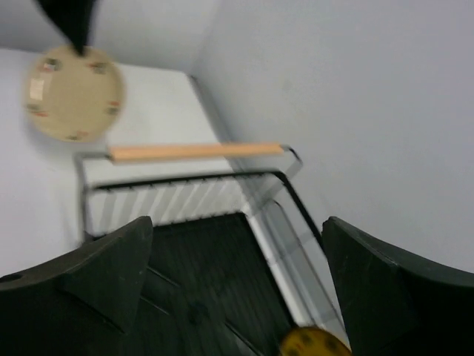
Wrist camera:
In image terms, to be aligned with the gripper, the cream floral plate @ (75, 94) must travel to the right.
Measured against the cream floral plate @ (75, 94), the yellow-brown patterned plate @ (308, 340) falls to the right in the image.
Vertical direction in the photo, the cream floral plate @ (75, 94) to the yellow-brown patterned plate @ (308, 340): down.
